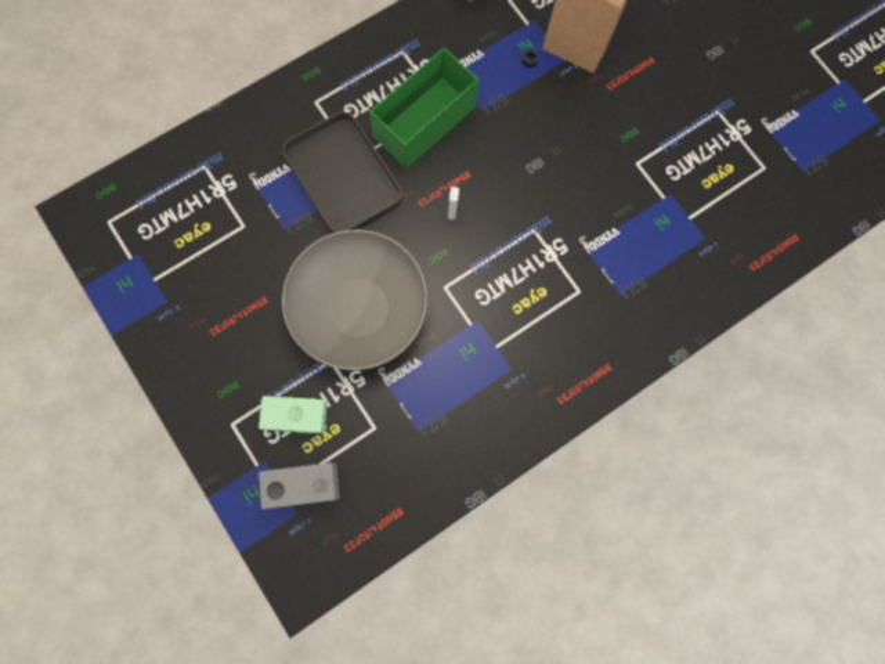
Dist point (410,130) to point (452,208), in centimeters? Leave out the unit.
13.0

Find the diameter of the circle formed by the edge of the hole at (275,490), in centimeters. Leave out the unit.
1.9

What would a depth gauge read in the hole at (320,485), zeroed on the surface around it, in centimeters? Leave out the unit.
0.5

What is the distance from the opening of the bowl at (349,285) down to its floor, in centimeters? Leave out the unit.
4.4

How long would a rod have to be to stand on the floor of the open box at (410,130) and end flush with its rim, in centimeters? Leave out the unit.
5.9

